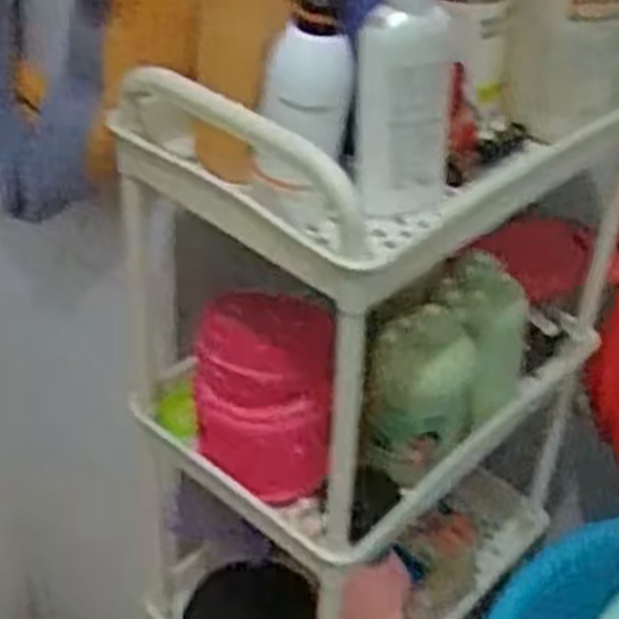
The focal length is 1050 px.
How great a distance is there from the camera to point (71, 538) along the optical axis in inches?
45.73

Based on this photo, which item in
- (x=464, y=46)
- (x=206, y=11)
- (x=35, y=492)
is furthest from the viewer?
(x=35, y=492)

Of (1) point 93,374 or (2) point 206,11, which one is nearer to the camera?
(2) point 206,11

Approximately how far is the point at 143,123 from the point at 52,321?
363mm

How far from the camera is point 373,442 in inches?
28.14

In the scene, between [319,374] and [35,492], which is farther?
[35,492]

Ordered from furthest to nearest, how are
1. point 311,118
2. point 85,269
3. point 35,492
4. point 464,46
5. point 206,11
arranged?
point 35,492 > point 85,269 > point 206,11 > point 464,46 > point 311,118

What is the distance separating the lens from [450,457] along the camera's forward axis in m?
0.74

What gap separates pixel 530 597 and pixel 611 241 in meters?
0.34

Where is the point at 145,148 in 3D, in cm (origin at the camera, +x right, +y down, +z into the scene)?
(-9.6, -9.5, 62.1)

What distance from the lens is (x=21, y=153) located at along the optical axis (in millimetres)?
804

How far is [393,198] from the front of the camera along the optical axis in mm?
628

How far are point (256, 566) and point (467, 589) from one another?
19.0 cm

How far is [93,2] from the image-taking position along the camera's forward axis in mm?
639

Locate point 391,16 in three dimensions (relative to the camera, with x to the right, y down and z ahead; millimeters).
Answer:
(44, -156, 548)

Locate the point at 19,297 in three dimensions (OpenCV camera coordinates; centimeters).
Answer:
(-24.8, -1.1, 92.9)

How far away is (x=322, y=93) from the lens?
1.916ft

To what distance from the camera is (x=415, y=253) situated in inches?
21.02

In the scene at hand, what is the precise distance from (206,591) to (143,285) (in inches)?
11.34

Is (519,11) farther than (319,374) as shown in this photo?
No

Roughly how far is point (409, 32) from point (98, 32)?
0.21 meters

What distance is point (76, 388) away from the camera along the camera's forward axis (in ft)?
3.22

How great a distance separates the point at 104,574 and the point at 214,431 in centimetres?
53.0
